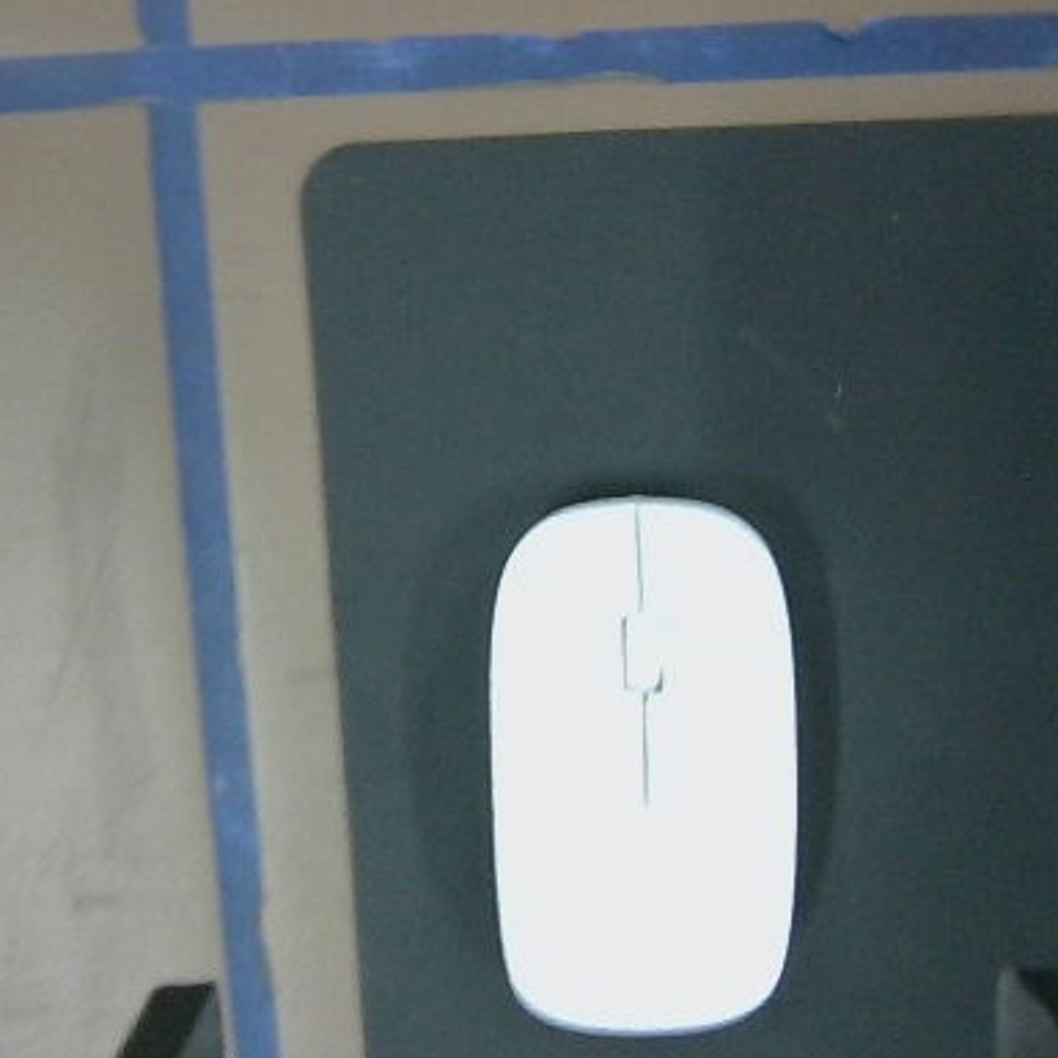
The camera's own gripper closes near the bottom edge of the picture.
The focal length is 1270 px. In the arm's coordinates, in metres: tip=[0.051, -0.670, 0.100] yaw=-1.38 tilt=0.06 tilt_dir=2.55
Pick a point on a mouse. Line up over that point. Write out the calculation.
Mouse: at (641, 616)
Going straight down, the gripper lands at: (593, 792)
Offset right in the image ≈ 0.010 m
Offset up in the image ≈ 0.035 m
Image right, in the arm's axes = (cos(yaw), sin(yaw)) = (cos(-1.38), sin(-1.38)) = (0.190, -0.982)
Image up, in the arm's axes = (-sin(yaw), cos(yaw)) = (0.982, 0.190)
Move = offset right × image right + offset up × image up = 0.010 × (0.190, -0.982) + 0.035 × (0.982, 0.190) = (0.036, -0.003) m
Target = tip + move = (0.051, -0.670) + (0.036, -0.003) = (0.087, -0.673) m
Distance to move = √(0.036² + (-0.003)²) = 0.036 m
Lined up before the move (within 0.02 m)? 0.036 ≥ 0.02, so no
